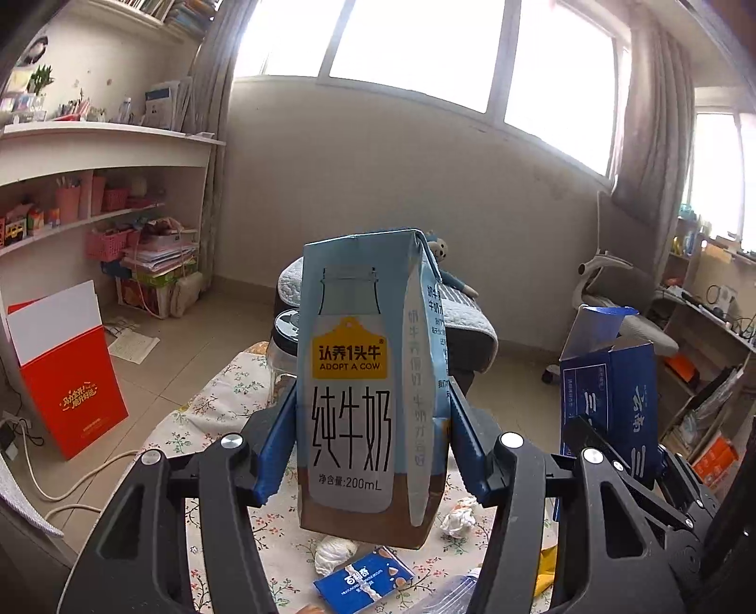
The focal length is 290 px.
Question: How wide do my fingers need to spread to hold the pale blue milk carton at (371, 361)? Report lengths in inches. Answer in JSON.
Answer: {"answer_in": 2.1}

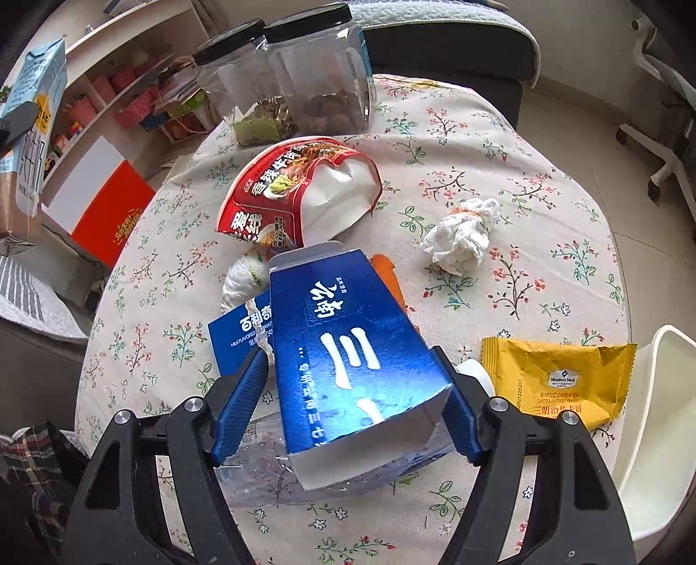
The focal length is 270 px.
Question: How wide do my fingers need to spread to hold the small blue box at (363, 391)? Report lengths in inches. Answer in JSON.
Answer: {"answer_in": 2.1}

